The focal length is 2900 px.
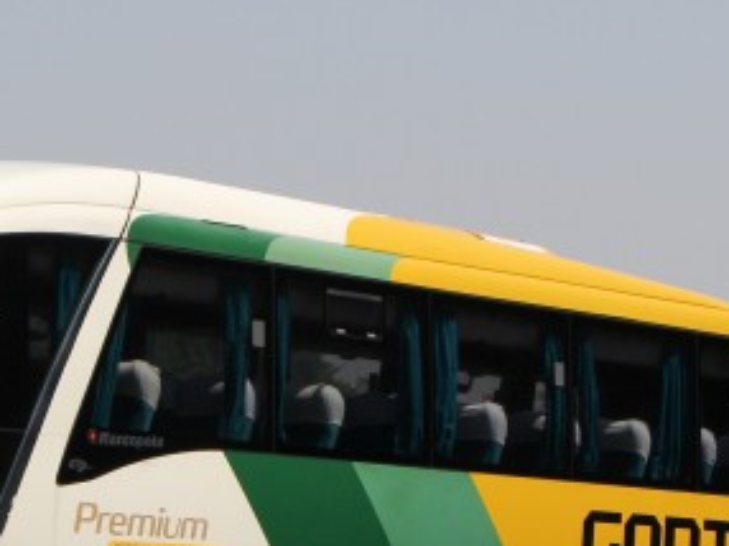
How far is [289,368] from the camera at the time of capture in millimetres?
16605

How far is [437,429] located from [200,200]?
2.52 metres

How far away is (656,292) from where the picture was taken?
20498mm

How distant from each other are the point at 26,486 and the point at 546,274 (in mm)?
5534

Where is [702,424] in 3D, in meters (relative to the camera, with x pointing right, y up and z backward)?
(2.37, -1.07, -20.52)

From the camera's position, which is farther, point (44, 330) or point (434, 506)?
point (434, 506)

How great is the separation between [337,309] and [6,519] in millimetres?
3169

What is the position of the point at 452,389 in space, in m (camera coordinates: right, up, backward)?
(0.55, -0.72, -18.06)

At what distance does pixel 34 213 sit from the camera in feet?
49.4

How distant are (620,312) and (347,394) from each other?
3.36m

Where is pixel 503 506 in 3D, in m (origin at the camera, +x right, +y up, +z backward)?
(0.88, -1.48, -18.52)

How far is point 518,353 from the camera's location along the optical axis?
18.8 meters

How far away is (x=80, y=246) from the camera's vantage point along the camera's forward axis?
1524 cm

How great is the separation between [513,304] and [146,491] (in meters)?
4.05

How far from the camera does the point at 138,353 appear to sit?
15523 millimetres

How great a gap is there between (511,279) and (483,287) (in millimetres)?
411

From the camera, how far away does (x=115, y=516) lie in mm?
15344

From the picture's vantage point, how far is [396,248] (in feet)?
58.6

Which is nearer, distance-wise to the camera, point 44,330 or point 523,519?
point 44,330

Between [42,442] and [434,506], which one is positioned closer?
[42,442]

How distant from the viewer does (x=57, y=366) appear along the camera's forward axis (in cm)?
1494
